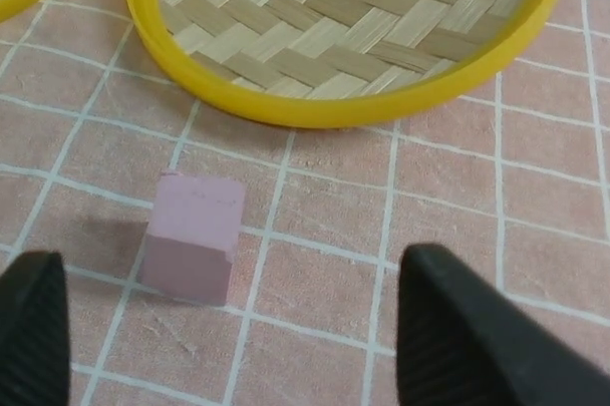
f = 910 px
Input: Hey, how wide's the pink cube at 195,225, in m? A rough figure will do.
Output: 0.03 m
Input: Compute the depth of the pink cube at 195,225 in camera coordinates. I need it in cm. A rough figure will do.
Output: 34 cm
